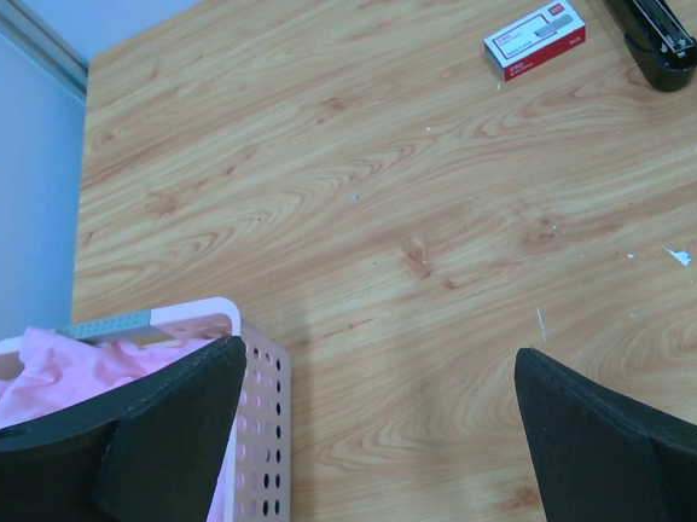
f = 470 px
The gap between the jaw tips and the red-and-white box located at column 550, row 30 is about 0.337 meters.
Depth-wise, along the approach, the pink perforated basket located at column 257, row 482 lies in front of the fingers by 0.006 meters.
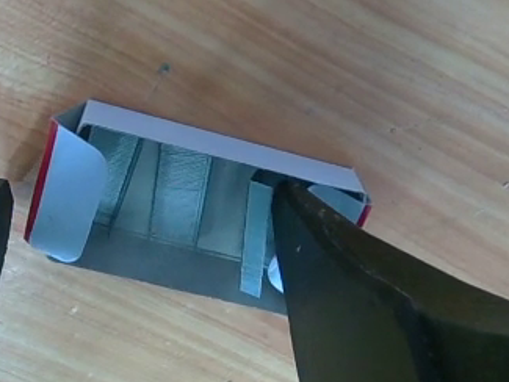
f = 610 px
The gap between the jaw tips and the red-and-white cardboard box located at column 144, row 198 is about 0.007 meters.
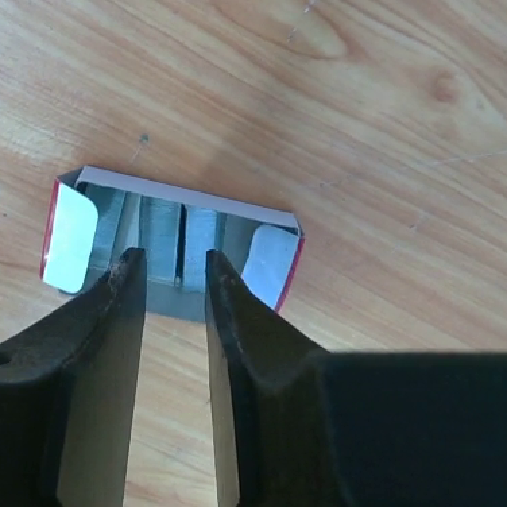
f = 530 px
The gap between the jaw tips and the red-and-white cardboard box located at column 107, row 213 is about 0.027 meters.
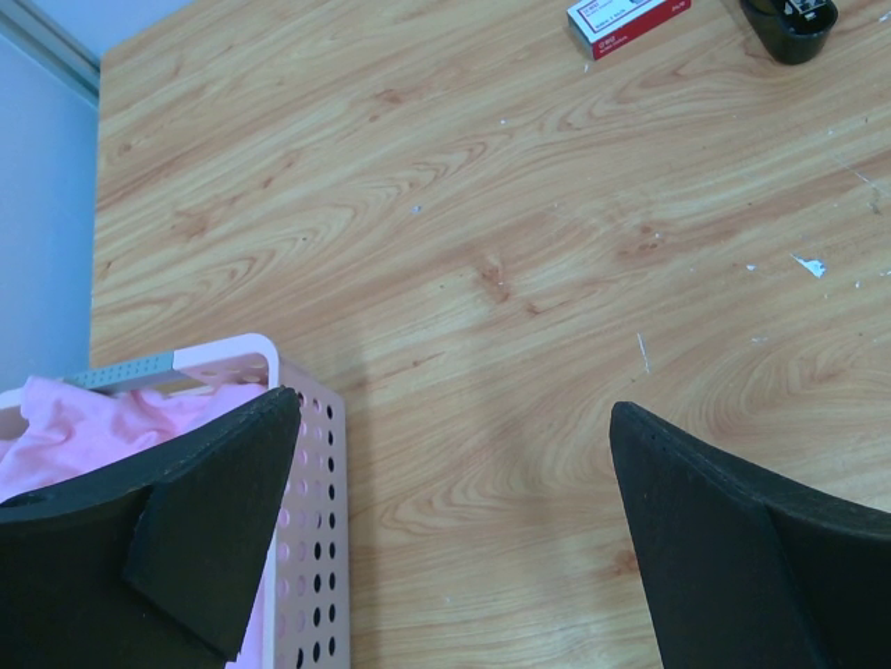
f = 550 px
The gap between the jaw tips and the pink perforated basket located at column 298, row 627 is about 0.160 meters.
